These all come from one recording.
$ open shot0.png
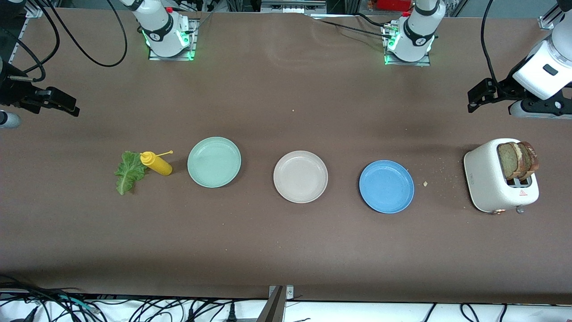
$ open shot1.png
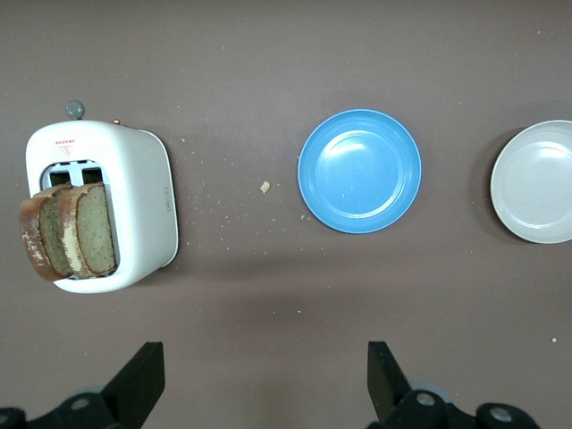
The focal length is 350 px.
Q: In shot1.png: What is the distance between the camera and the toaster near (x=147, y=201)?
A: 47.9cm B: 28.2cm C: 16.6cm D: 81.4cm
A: A
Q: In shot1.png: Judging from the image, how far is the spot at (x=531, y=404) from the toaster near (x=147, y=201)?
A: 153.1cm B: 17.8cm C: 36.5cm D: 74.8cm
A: D
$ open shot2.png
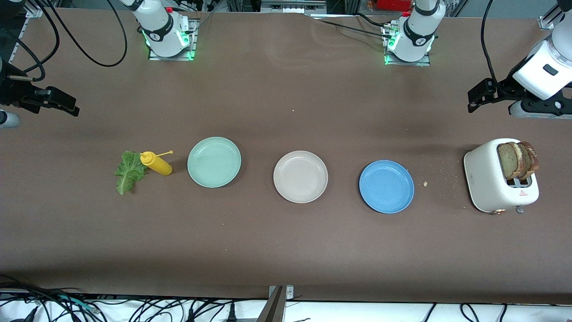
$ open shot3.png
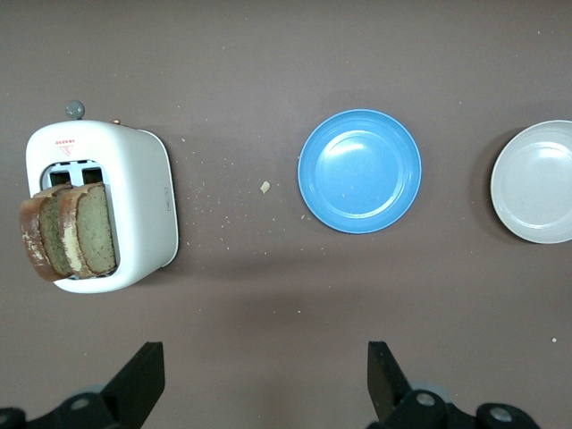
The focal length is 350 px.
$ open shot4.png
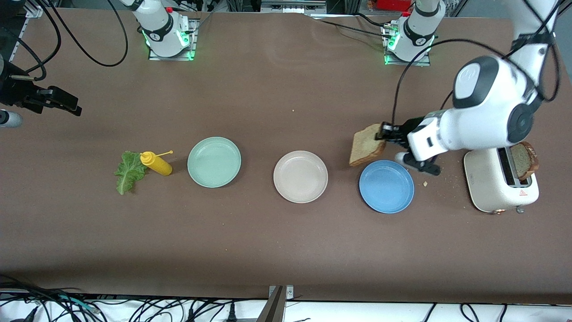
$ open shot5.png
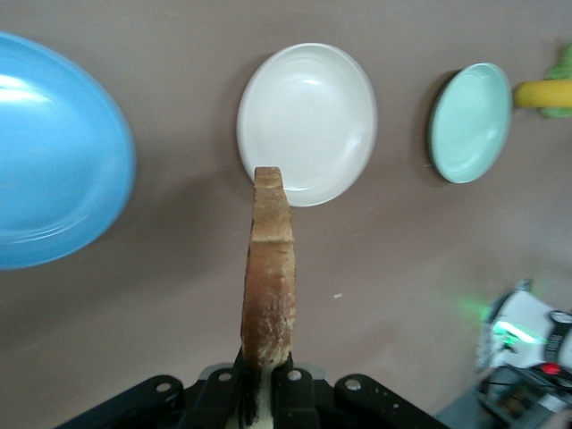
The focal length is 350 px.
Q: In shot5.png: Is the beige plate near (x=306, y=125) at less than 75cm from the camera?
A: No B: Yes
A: B
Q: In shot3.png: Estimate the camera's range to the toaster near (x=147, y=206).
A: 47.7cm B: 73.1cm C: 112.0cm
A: A
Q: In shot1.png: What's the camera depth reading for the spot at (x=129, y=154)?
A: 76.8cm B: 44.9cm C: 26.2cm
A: B
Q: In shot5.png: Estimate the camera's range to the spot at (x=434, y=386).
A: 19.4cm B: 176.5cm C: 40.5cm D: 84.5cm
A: D
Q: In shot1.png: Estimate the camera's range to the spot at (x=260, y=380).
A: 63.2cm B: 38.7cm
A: A
